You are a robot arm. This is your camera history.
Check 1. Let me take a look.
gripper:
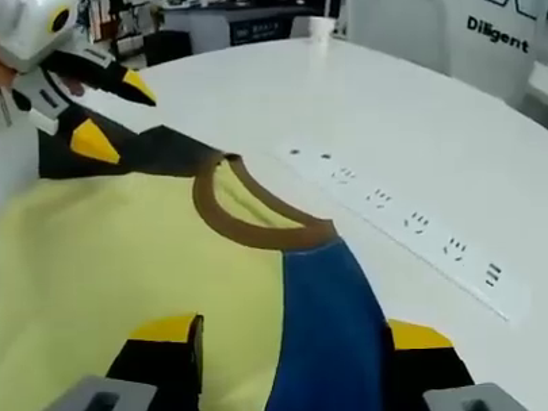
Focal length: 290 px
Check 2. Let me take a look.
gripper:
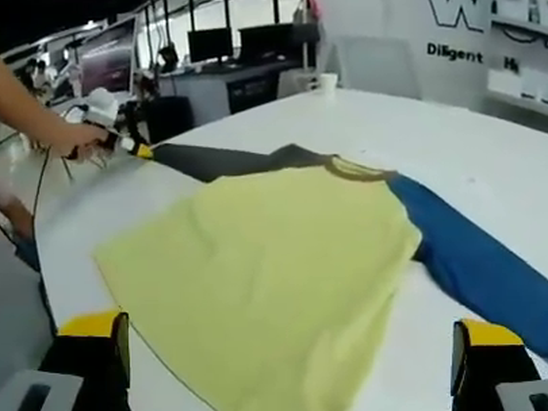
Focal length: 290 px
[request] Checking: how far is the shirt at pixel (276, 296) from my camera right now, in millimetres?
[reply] The distance between the camera and the shirt at pixel (276, 296) comes out to 273mm.
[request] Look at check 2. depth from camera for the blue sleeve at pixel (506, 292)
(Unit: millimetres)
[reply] The depth of the blue sleeve at pixel (506, 292) is 223mm.
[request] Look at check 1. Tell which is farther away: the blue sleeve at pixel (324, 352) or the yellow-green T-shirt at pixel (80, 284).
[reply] Of the blue sleeve at pixel (324, 352) and the yellow-green T-shirt at pixel (80, 284), the more remote from the camera is the yellow-green T-shirt.
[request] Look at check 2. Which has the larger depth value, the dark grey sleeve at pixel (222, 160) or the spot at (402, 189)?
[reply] Depth comparison of the dark grey sleeve at pixel (222, 160) and the spot at (402, 189): the farther is the dark grey sleeve at pixel (222, 160).
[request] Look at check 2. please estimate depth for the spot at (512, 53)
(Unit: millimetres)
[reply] The camera sees the spot at (512, 53) at a depth of 1505mm.
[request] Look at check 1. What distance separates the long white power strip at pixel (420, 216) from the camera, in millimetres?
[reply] Judging by eye, the long white power strip at pixel (420, 216) is 232mm from the camera.
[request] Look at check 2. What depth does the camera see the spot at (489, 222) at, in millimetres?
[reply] Along the camera's viewing axis, the spot at (489, 222) is 325mm out.
